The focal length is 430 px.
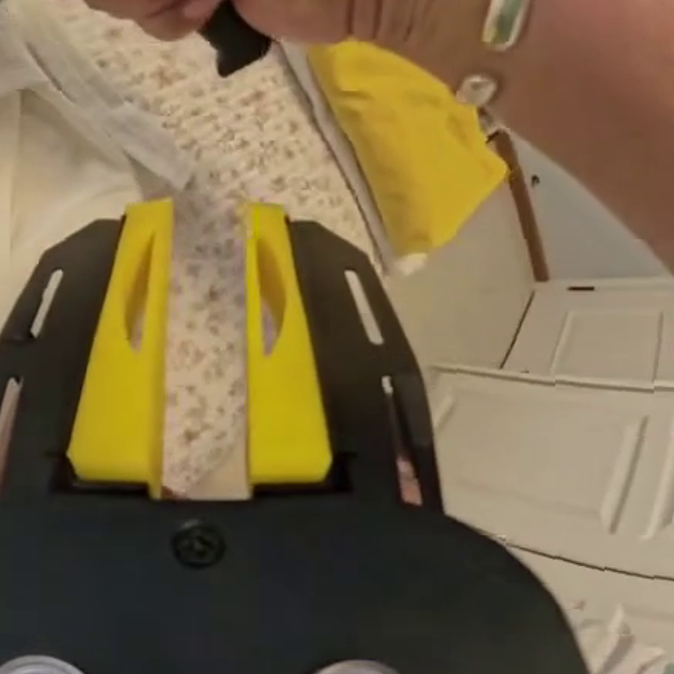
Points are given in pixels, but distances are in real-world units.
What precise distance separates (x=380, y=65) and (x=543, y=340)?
8.006ft

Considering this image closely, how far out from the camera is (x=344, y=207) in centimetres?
40.9

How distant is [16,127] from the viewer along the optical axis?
0.192 m

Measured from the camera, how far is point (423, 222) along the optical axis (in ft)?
1.323

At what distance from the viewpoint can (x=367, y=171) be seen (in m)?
0.388

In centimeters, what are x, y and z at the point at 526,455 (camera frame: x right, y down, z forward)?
(53.8, 35.1, 121.3)

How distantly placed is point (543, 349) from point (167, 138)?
8.253ft

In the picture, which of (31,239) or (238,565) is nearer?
(238,565)

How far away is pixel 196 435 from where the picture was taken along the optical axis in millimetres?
325

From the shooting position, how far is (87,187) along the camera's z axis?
0.235 meters

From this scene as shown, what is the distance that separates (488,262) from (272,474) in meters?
2.354

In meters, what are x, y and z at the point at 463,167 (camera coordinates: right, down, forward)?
(0.137, -0.165, 0.425)

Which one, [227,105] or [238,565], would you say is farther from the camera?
[227,105]

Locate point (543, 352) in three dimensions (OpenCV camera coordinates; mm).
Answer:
(1155, 138, 2399)

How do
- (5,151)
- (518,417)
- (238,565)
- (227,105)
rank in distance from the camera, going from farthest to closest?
1. (518,417)
2. (227,105)
3. (5,151)
4. (238,565)

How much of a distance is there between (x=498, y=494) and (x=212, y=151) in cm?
116.9

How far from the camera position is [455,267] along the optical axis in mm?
1985

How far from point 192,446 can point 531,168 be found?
2561 millimetres

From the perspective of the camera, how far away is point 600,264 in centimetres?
254.7

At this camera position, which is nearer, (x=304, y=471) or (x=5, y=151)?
(x=304, y=471)

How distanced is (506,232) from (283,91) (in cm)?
235.8

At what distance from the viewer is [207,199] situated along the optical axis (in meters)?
0.303

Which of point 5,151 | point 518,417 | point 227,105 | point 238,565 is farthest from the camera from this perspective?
point 518,417
